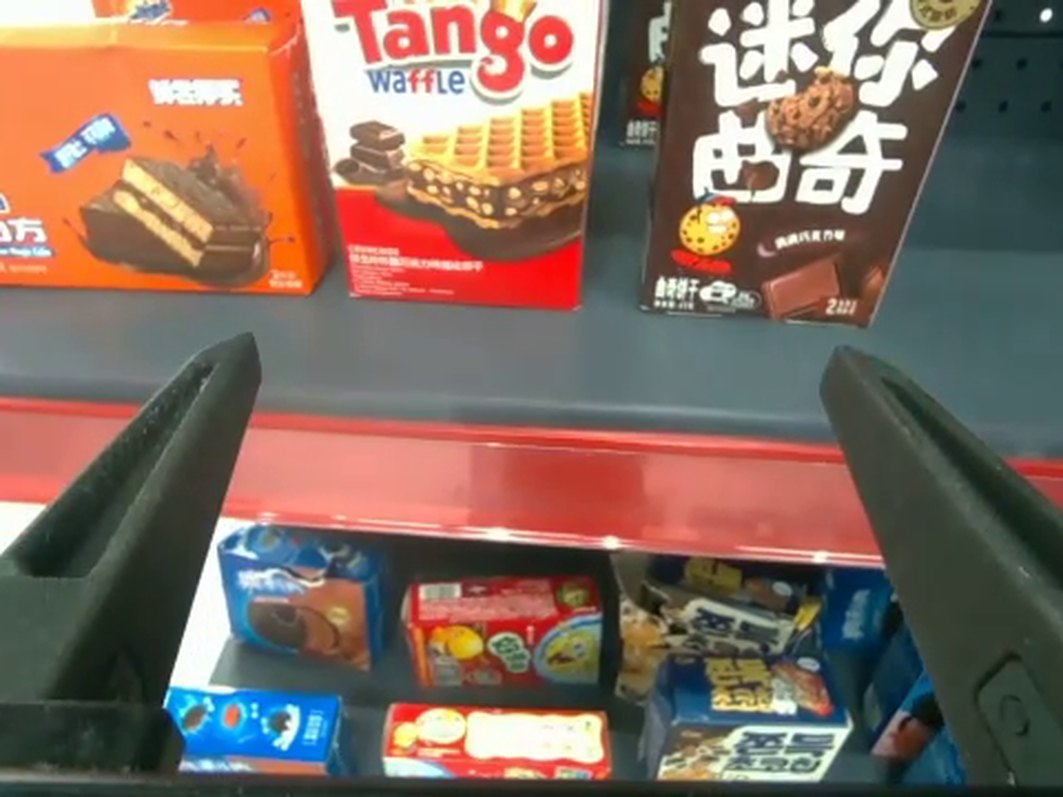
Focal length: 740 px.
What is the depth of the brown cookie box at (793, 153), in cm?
25.1
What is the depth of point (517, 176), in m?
0.27
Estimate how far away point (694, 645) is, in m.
0.53
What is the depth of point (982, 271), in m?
0.33
